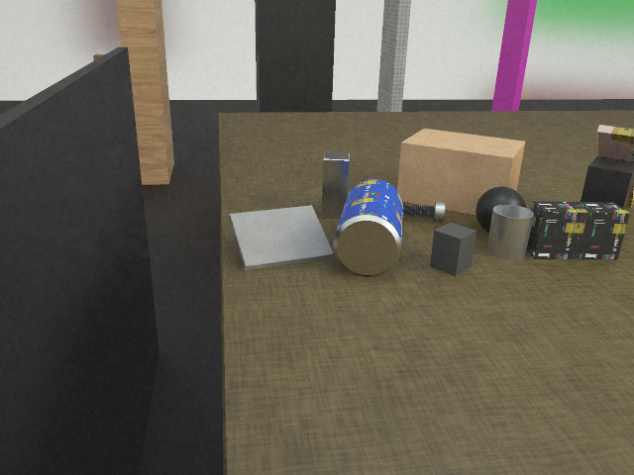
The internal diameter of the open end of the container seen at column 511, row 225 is 4 centimeters.
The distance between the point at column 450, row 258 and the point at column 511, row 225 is 8 centimeters.
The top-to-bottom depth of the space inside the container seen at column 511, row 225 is 5 centimeters.
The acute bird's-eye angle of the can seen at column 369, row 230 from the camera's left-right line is 81 degrees.
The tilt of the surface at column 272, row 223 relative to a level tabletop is 23 degrees.
